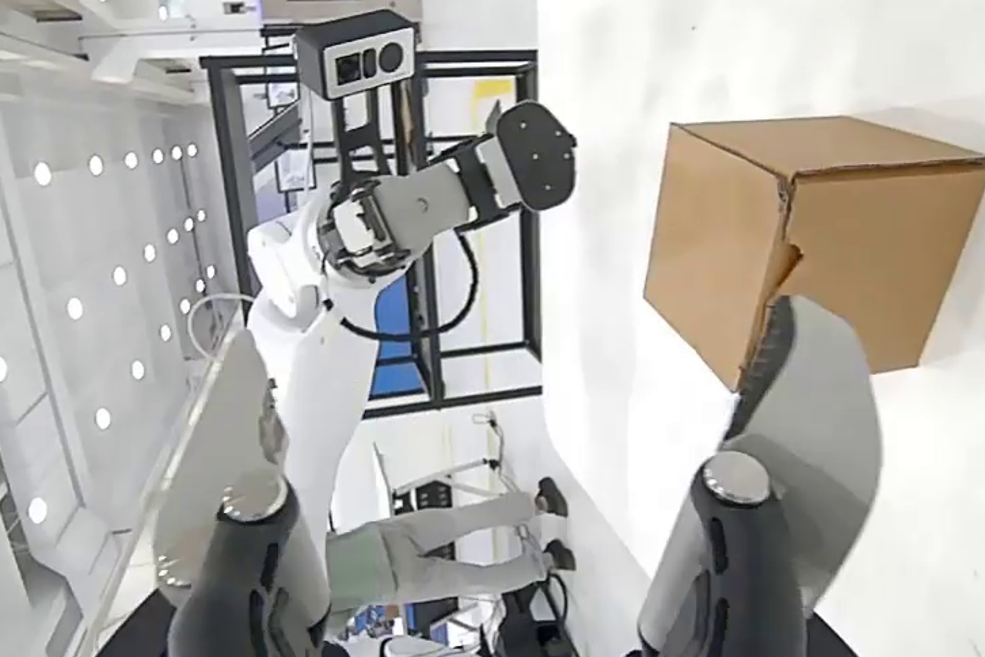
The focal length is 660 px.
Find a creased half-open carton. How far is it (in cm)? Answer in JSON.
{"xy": [854, 215], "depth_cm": 21.1}
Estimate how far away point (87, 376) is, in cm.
517.1
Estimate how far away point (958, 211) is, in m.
0.220
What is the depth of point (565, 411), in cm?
70.5
